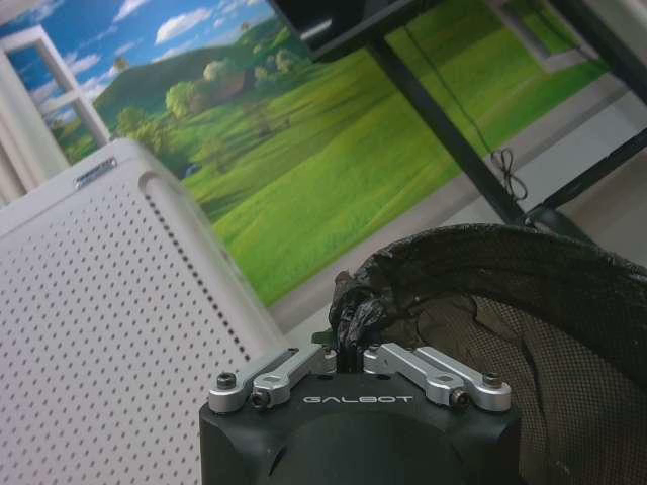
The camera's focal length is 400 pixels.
Question: Could you figure out which of the white appliance at pixel (101, 333) and the mural at pixel (303, 172) is farther away? Use a full sentence.
Answer: Comparing how far the white appliance at pixel (101, 333) and the mural at pixel (303, 172) are from the camera, the farther is the mural.

Question: If I drew a straight line from the white appliance at pixel (101, 333) to the mural at pixel (303, 172), how long would it be? Use a full sentence.
Answer: The Euclidean distance from the white appliance at pixel (101, 333) to the mural at pixel (303, 172) measures 71.9cm.

Question: Can you tell how far the point at (341, 24) is from the camera? Use a full sentence.
Answer: Along the camera's viewing axis, the point at (341, 24) is 91.3cm out.

Question: Along the viewing direction, how far away is the point at (248, 65)? Use a full sentence.
Answer: The point at (248, 65) appears at a camera distance of 118.8cm.

Question: Given the point at (381, 180) and the point at (61, 297), return the one farther from the camera. Use a full sentence.
Answer: Of the point at (381, 180) and the point at (61, 297), the one with the larger depth is the point at (381, 180).

Question: distance camera the point at (177, 254)
Use a full sentence.
Answer: The z-distance from the camera to the point at (177, 254) is 56.5cm.

